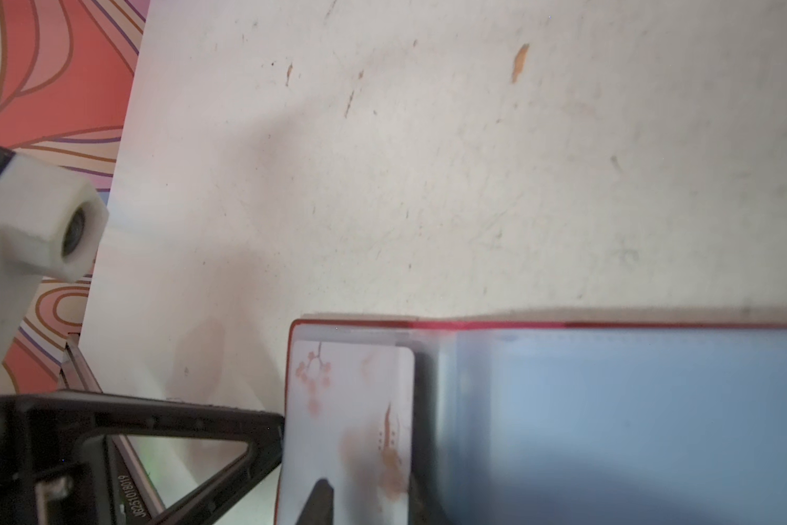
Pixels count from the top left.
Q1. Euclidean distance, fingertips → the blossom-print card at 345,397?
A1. 1.1in

